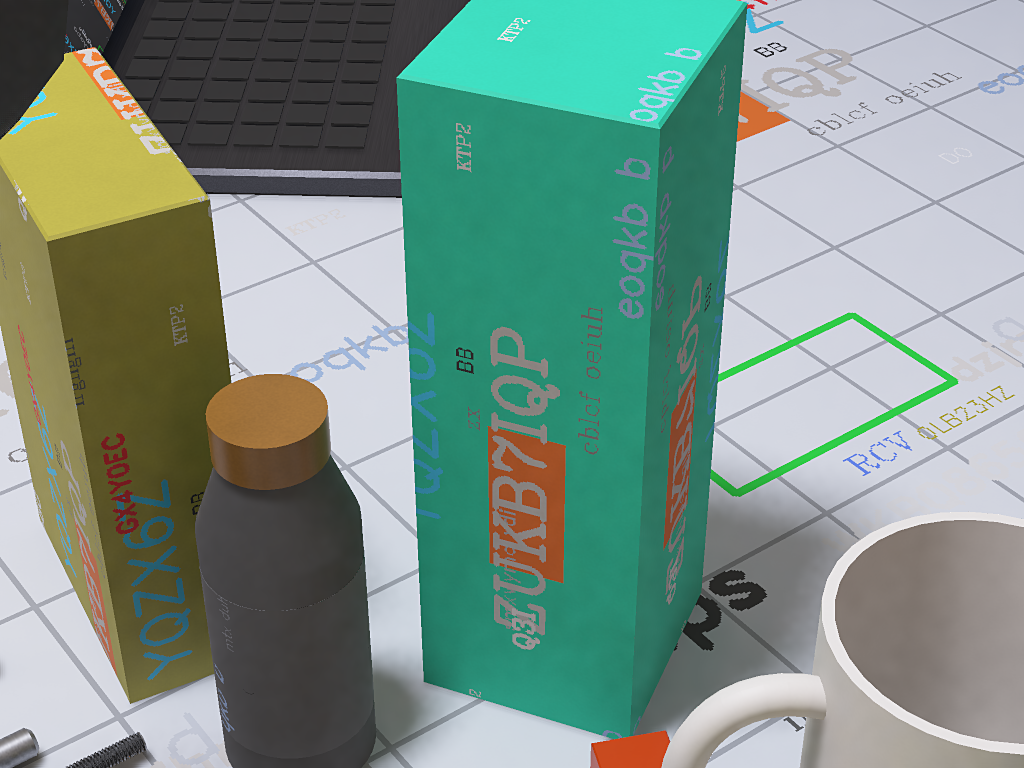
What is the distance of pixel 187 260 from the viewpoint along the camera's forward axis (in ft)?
1.55

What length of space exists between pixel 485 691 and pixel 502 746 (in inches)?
0.71

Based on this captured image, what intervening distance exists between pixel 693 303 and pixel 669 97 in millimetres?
74

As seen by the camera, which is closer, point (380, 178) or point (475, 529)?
point (475, 529)

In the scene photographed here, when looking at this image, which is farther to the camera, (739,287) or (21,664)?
(739,287)

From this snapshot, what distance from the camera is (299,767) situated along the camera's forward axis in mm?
512

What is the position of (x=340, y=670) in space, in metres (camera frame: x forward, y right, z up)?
(0.498, -0.045, -0.076)

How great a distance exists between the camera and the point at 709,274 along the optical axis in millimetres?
491

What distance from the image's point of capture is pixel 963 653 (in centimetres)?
48.9

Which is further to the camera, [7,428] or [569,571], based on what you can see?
[7,428]

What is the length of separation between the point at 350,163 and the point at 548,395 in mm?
320

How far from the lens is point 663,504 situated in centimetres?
50.3

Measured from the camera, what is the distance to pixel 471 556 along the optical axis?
0.51 meters

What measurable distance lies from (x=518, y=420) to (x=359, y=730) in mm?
104

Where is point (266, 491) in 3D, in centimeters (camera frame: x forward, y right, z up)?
(46.3, -6.0, -2.6)

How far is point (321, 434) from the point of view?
0.46 m

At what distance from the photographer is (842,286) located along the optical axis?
0.72 m
